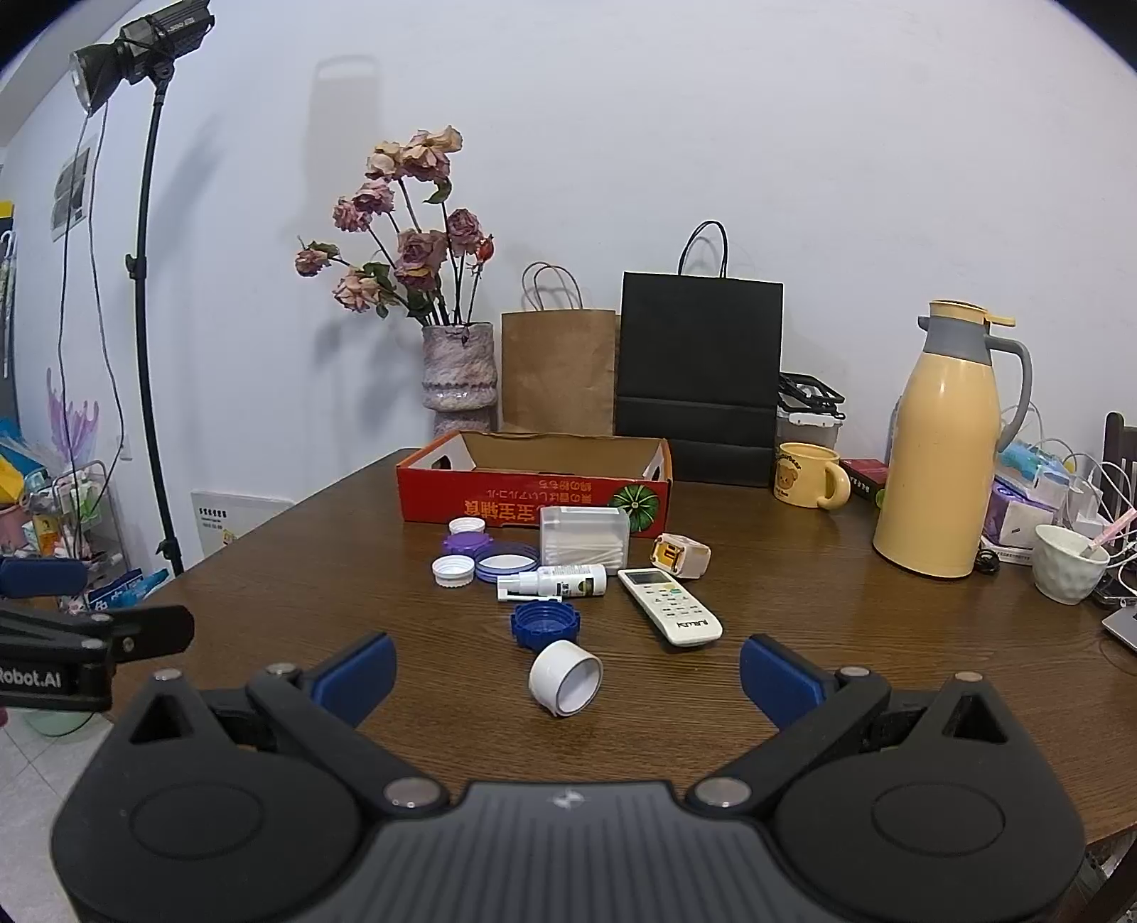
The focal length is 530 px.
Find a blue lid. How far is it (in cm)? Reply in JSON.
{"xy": [542, 623], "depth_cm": 42.5}
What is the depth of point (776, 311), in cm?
72.5
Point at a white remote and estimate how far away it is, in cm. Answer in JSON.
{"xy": [676, 613], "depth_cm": 41.1}
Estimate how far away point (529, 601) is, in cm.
46.4
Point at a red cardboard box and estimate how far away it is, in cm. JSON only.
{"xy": [499, 478], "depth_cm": 60.9}
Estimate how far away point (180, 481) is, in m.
1.243
